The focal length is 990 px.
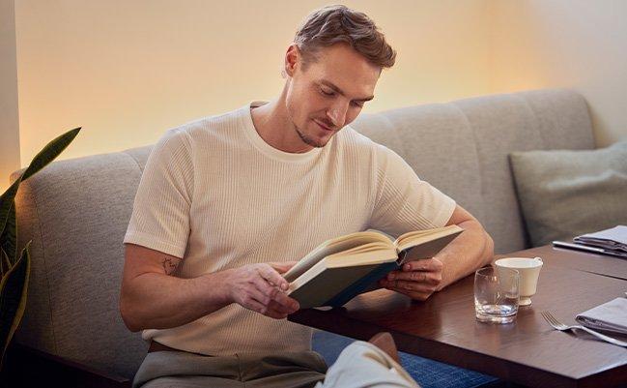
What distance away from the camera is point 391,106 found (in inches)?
153

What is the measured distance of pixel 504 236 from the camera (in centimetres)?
352

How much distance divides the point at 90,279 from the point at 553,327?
44.3 inches

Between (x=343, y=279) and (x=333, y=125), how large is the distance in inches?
18.1

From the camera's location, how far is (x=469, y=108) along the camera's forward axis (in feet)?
11.7

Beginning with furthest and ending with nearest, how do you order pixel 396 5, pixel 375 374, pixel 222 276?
pixel 396 5 → pixel 222 276 → pixel 375 374

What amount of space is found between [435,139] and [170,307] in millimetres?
1594

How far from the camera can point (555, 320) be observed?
1875mm

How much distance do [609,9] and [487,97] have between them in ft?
2.17

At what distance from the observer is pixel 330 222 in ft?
7.22

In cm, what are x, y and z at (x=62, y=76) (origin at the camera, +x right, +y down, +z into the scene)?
(-70, -33, 278)

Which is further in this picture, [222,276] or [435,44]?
[435,44]

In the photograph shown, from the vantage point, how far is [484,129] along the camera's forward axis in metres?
3.54

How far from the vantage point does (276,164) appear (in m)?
2.19

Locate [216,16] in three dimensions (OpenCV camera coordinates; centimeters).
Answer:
(-31, -57, 319)

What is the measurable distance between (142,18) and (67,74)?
0.31 m

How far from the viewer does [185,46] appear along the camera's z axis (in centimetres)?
310

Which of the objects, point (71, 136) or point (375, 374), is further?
point (71, 136)

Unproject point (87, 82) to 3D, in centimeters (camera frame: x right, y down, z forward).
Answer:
(-65, -32, 284)

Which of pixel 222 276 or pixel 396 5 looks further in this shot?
pixel 396 5

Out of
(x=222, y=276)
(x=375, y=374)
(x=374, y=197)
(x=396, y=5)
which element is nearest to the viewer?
(x=375, y=374)

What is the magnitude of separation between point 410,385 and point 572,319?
888 mm

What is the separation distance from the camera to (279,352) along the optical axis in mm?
2102
